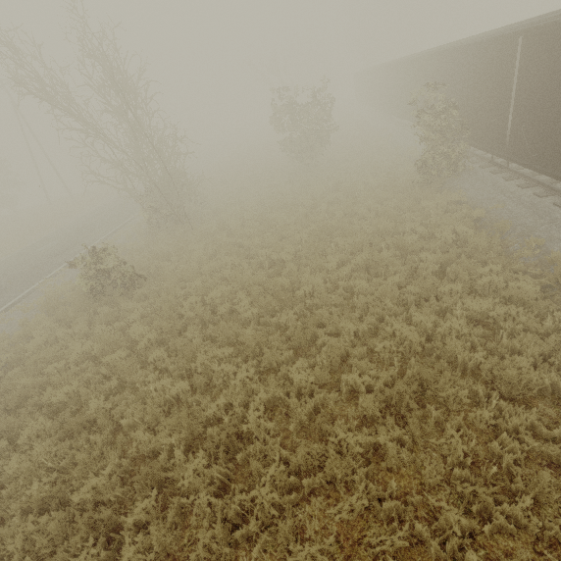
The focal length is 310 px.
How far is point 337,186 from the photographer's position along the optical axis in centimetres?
1746

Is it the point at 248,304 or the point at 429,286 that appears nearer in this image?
the point at 429,286

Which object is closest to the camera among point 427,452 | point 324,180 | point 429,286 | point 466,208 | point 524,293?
point 427,452

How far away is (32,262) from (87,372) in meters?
13.3

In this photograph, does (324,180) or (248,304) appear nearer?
(248,304)

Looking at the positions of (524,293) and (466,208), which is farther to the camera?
(466,208)

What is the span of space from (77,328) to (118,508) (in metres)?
7.04

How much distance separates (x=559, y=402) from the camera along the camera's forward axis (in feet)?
18.0

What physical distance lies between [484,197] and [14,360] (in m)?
17.0

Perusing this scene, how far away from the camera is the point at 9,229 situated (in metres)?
27.9

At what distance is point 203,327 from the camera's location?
9.56 m

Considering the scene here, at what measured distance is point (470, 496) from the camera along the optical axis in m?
4.41

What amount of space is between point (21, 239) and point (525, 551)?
31.5m

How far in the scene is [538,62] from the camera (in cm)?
877

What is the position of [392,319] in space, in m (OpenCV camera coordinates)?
(2.65, 0.91, 7.52)

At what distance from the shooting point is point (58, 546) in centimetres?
500

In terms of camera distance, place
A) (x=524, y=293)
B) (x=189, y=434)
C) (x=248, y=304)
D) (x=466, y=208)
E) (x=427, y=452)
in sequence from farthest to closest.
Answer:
(x=466, y=208)
(x=248, y=304)
(x=524, y=293)
(x=189, y=434)
(x=427, y=452)

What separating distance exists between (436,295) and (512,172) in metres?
7.97

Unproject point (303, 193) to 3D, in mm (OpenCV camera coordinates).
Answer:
(1267, -4845, 17433)

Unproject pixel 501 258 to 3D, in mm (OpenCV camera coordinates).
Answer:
(5770, -583, 8346)

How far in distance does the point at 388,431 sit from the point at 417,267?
18.5ft

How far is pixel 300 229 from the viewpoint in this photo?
13.7 metres

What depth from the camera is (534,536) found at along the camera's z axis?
4.14 meters
